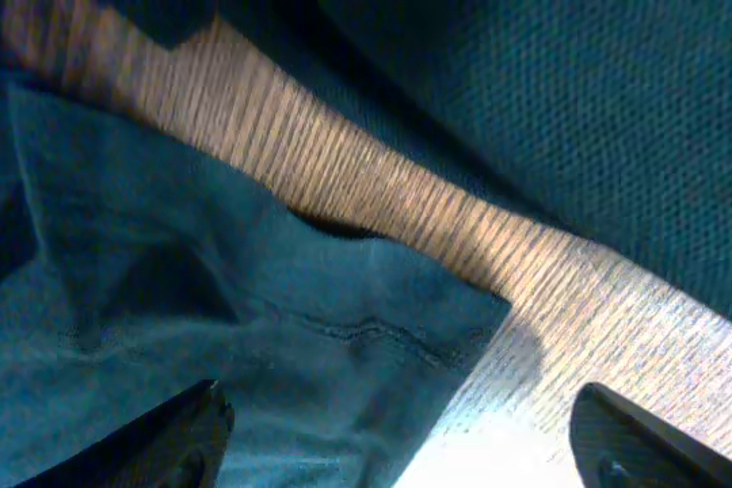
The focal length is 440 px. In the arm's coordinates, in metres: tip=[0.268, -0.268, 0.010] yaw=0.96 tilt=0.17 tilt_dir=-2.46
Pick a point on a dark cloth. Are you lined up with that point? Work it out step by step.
Dark cloth: at (157, 285)
Going straight down, the gripper lands at: (409, 361)
Offset right in the image ≈ -0.061 m
Offset up in the image ≈ 0.017 m
Image right, in the arm's axes = (cos(yaw), sin(yaw)) = (cos(0.96), sin(0.96)) = (0.574, 0.819)
Image up, in the arm's axes = (-sin(yaw), cos(yaw)) = (-0.819, 0.574)
Move = offset right · image right + offset up · image up = -0.061 · (0.574, 0.819) + 0.017 · (-0.819, 0.574) = (-0.049, -0.040) m
New position = tip + move = (0.268, -0.268) + (-0.049, -0.040) = (0.219, -0.308) m
Distance to move = √((-0.049)² + (-0.040)²) = 0.063 m
Lined up (within 0.02 m)? 0.063 ≥ 0.02, so no
